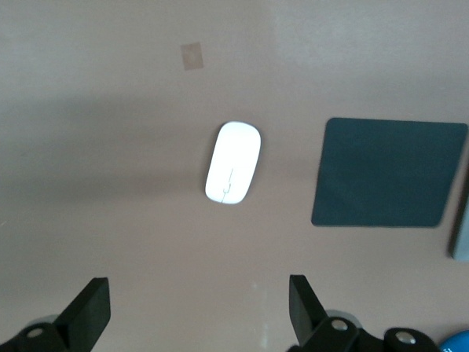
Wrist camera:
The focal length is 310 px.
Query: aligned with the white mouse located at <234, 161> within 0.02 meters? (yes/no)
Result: no
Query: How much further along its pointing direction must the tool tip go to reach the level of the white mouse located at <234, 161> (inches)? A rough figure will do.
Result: 10 inches
